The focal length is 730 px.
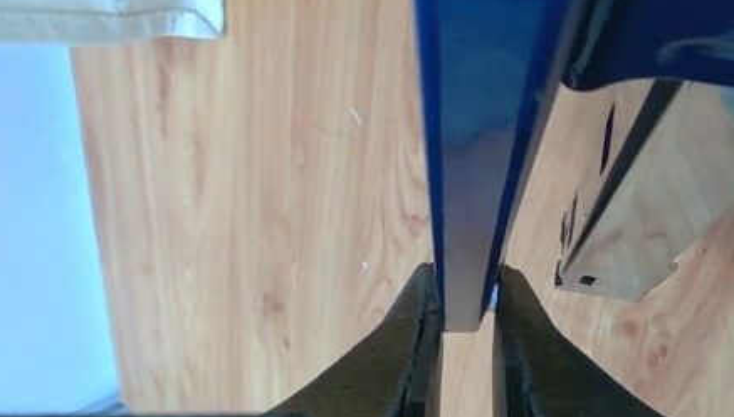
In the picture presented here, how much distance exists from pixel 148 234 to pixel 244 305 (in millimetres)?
119

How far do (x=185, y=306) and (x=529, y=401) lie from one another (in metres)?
0.436

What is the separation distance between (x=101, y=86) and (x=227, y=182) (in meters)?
0.150

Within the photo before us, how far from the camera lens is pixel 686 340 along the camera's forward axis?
0.618ft

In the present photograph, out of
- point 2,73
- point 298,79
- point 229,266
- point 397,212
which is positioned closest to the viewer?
point 397,212

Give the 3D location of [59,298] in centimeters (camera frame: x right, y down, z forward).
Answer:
(-24.5, 7.2, 63.2)

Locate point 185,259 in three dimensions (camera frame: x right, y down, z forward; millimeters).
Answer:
(-108, 31, 465)

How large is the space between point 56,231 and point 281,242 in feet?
1.015

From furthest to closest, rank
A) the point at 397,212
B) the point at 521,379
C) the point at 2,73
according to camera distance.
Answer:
the point at 2,73 > the point at 397,212 > the point at 521,379

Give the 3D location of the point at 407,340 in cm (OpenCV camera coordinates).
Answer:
(0.6, 1.8, 9.9)

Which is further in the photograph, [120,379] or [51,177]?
[120,379]

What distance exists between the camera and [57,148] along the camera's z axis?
0.562m

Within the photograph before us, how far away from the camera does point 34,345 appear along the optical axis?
2.104 feet

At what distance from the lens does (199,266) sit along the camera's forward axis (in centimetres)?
44.8

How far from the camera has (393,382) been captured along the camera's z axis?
0.086 meters

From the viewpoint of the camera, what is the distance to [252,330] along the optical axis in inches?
16.49

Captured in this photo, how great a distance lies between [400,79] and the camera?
9.82 inches

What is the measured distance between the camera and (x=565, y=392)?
0.080m

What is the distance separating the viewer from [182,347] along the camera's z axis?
20.50 inches

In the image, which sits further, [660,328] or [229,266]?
[229,266]

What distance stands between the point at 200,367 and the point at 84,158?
0.187 meters

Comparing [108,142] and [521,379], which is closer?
[521,379]

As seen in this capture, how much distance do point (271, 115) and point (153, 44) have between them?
110mm
